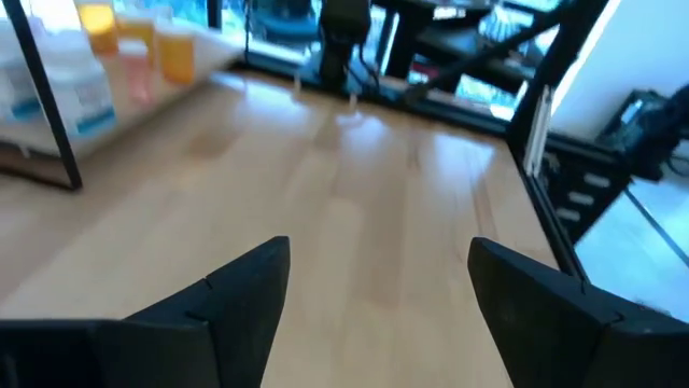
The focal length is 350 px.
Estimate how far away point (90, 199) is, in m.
0.33
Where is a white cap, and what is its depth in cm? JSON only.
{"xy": [132, 46], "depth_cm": 37.1}
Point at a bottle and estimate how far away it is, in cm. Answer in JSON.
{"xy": [176, 36], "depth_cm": 42.0}
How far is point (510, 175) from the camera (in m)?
0.56
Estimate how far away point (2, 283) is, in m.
0.25
